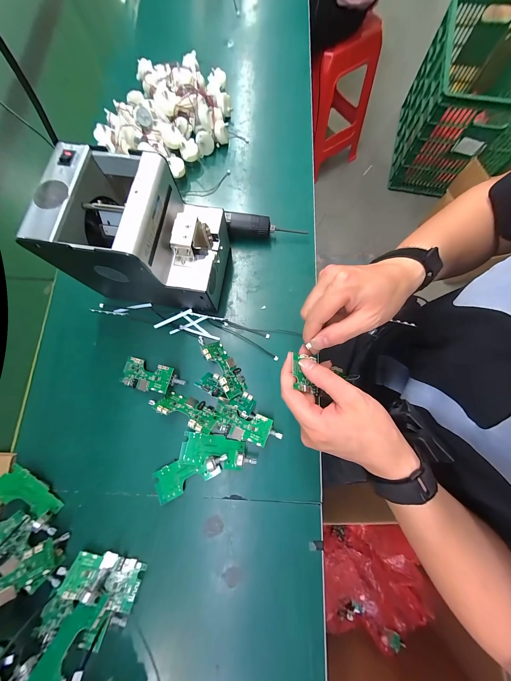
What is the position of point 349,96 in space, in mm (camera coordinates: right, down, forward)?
(483, -1254, 1114)

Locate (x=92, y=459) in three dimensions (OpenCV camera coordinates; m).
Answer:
(-0.236, 0.172, 0.314)

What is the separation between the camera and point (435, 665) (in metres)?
0.650

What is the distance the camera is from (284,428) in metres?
0.333

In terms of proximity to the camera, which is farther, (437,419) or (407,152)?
(407,152)

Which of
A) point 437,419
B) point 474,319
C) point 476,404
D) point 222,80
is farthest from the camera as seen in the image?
point 222,80

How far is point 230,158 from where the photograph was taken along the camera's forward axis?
1.350ft

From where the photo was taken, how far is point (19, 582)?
0.241 meters

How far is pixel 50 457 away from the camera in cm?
30.9

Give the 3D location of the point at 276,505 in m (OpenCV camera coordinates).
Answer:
(0.028, 0.221, 0.290)

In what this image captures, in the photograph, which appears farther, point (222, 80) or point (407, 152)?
point (407, 152)

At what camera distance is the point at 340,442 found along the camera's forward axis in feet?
0.640

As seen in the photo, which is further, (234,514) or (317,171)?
(317,171)

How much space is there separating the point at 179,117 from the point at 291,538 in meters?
0.701

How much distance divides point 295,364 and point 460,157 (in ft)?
4.856

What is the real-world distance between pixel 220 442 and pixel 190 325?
0.590 ft

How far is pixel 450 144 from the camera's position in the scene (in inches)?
38.05

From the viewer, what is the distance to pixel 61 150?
234 millimetres

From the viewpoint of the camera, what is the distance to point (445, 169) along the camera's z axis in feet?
3.507

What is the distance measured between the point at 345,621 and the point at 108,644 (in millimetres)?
899

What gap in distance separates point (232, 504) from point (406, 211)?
1594 mm

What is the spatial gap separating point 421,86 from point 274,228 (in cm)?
152.0

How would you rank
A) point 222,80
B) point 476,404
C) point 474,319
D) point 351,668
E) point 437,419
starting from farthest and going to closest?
point 351,668 → point 222,80 → point 437,419 → point 474,319 → point 476,404
